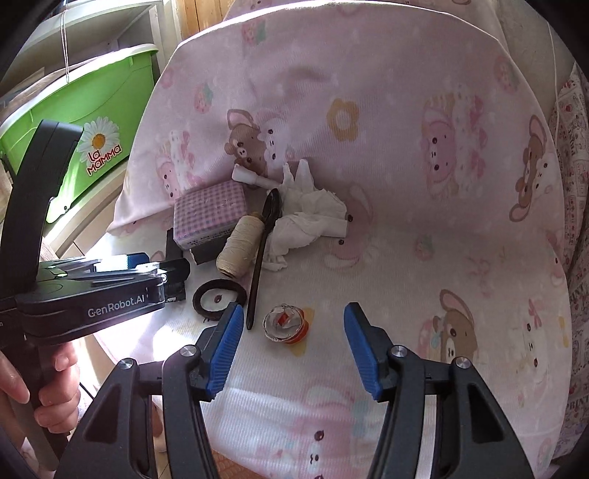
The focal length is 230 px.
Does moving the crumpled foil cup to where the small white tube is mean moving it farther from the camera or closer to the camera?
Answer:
farther
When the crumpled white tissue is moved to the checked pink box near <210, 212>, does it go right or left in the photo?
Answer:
left
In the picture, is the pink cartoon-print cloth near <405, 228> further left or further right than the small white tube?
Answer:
right
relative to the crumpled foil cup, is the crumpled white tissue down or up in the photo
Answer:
up
